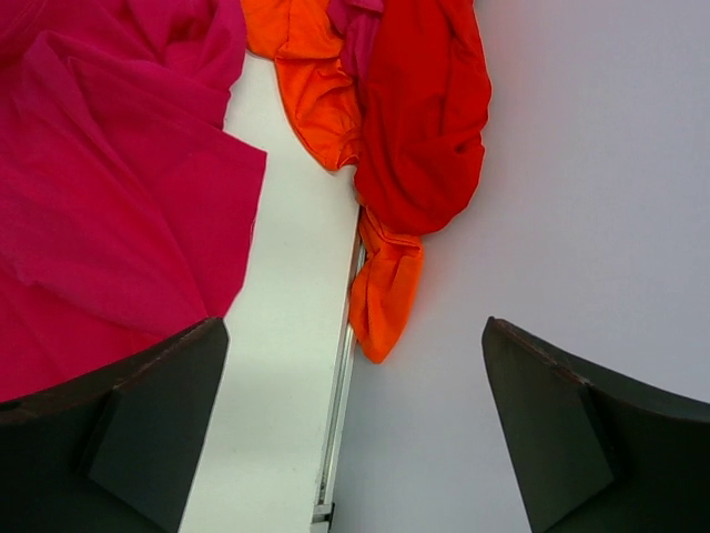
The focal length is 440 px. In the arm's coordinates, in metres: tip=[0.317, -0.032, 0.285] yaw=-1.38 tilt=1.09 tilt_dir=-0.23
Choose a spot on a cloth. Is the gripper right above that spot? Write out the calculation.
Cloth: pixel (427, 91)
Going straight down, the gripper lands at: (160, 314)
Error right in the image ≈ 0.224 m
Error up in the image ≈ 0.220 m
Image right, in the arm's axes = (cos(yaw), sin(yaw)) = (cos(-1.38), sin(-1.38)) = (0.190, -0.982)
Image up, in the arm's axes = (-sin(yaw), cos(yaw)) = (0.982, 0.190)
Move = error right * image right + error up * image up = 0.224 * (0.190, -0.982) + 0.220 * (0.982, 0.190) = (0.259, -0.178) m
Goal = tip + move = (0.317, -0.032) + (0.259, -0.178) = (0.576, -0.210) m
Distance to move = sqrt(0.259^2 + (-0.178)^2) = 0.314 m
Lined up (within 0.02 m)? 0.314 >= 0.02, so no
